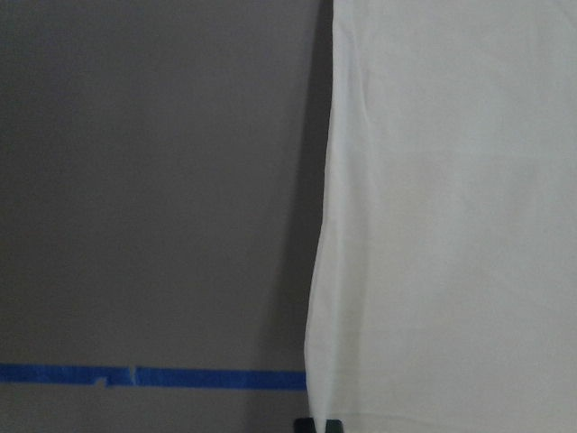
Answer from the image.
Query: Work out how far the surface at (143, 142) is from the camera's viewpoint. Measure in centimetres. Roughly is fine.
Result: Close to 21 cm.
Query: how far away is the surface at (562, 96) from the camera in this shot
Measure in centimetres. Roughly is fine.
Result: Estimated at 22 cm.
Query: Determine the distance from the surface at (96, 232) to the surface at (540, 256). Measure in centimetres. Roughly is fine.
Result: About 24 cm, straight-line.
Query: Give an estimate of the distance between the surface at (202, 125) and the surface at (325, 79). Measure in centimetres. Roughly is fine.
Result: Around 7 cm.
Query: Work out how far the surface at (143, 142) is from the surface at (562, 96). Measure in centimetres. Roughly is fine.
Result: Roughly 22 cm in a straight line.
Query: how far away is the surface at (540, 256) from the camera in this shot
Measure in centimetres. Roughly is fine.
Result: 23 cm.
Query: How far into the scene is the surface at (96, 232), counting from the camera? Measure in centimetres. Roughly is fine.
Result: The surface at (96, 232) sits about 22 cm away.
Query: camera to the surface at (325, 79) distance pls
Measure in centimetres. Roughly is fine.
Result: It's about 21 cm away.
